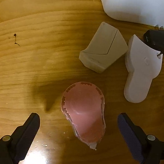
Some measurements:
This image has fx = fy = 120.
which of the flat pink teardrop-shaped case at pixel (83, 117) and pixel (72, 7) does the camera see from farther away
Pixel (72, 7).
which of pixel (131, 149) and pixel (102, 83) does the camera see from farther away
Pixel (102, 83).
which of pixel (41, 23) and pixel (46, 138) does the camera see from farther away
Pixel (41, 23).
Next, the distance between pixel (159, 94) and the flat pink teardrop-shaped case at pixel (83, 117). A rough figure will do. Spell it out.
Twelve centimetres.
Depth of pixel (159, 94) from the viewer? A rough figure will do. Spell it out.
Fifteen centimetres.
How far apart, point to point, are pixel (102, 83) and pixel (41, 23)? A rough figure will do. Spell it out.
Thirteen centimetres.
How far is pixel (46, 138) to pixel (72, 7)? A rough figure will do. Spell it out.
Nineteen centimetres.
